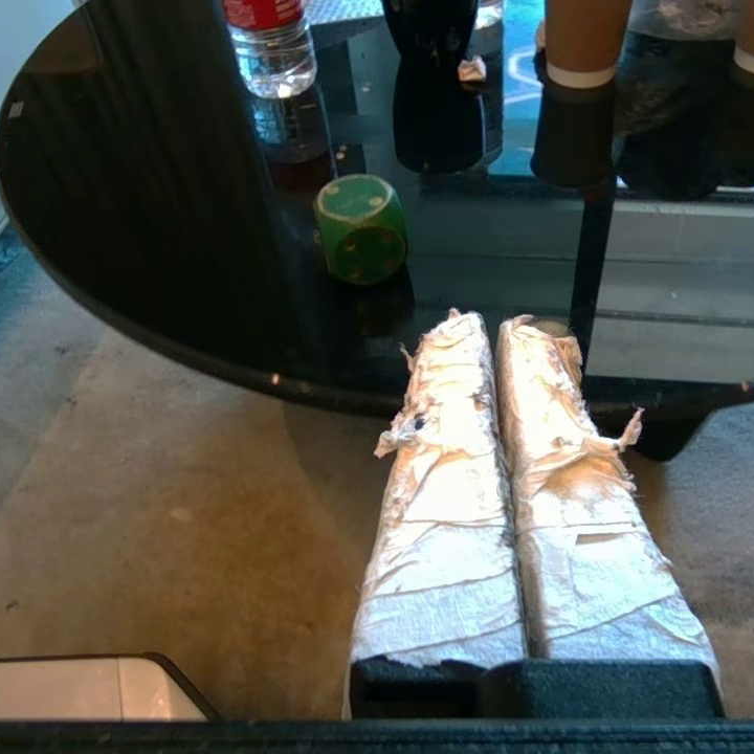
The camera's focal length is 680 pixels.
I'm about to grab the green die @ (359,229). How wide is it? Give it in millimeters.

54 millimeters

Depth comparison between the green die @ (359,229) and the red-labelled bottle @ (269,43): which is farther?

the red-labelled bottle

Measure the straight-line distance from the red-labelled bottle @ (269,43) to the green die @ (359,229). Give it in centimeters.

26.2 centimeters

